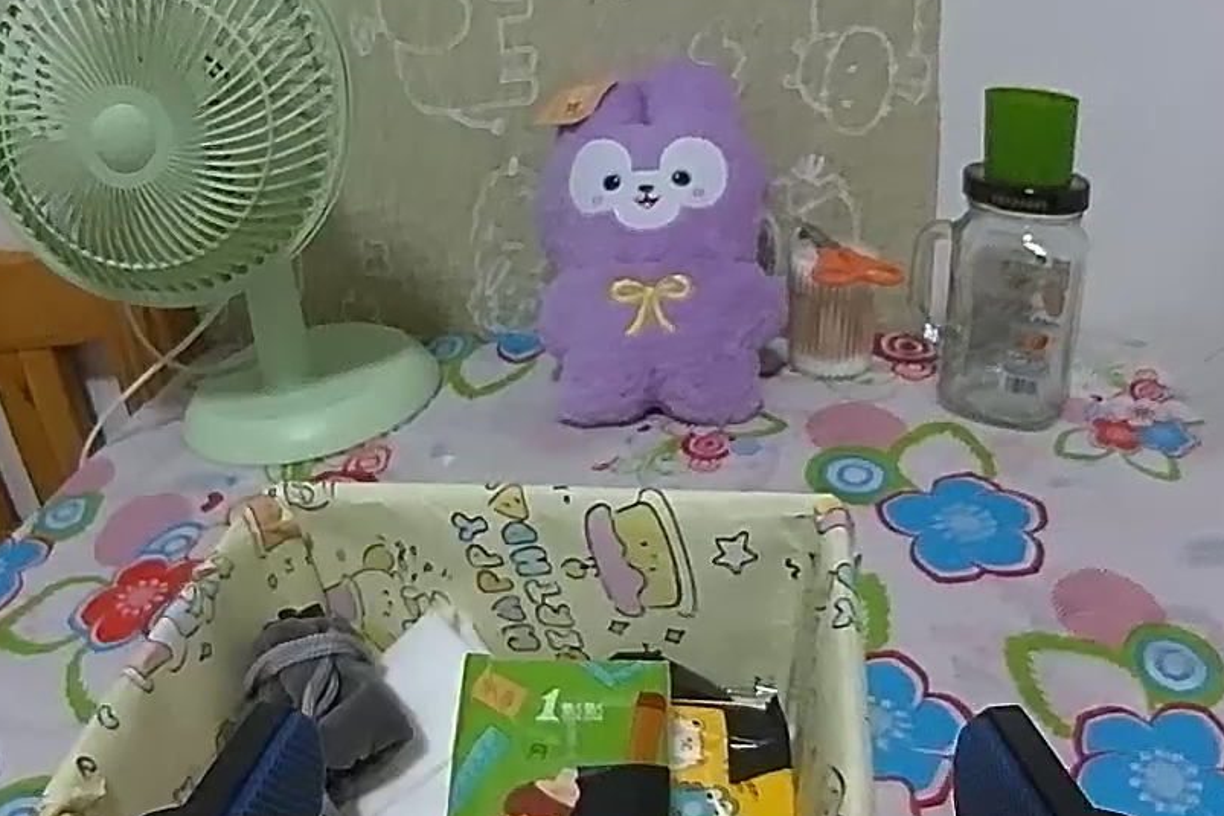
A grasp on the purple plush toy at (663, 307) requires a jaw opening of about 0.12 meters.
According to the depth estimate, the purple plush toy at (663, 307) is 0.51 meters from the camera.
